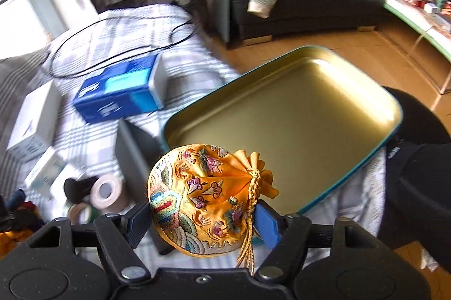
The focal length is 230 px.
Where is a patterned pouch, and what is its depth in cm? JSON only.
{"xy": [203, 190], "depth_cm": 11.8}
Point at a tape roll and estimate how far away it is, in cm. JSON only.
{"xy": [108, 197], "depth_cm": 27.6}
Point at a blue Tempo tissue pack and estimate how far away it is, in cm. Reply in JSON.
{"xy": [129, 87], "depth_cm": 32.9}
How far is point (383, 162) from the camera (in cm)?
23.2
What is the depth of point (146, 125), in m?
0.356
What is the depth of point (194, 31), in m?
0.531
